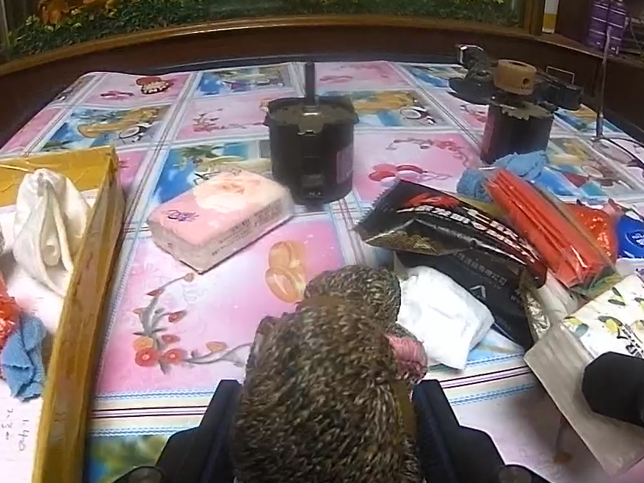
(1) i need the depth for the white cloth at column 51, row 206
Solution: 8.5 inches
(2) Okay, and how long is the pink tissue pack at column 234, row 206?
Solution: 3.2 inches
(3) Find the real distance, not the image one, between the pink tissue pack at column 234, row 206 and the white cloth at column 51, row 206.
Solution: 4.3 inches
